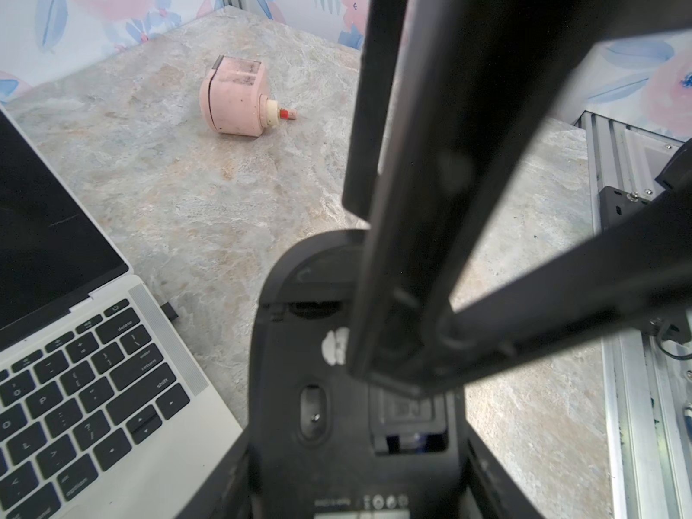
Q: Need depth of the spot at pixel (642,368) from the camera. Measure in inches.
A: 9.8 inches
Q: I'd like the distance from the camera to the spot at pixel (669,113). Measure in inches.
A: 17.6 inches
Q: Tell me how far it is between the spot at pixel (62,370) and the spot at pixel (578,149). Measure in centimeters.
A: 64.3 centimeters
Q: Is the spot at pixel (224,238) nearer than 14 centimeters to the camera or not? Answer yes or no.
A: No
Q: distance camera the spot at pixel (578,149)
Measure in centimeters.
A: 43.3 centimeters
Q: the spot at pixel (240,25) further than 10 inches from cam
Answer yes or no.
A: Yes
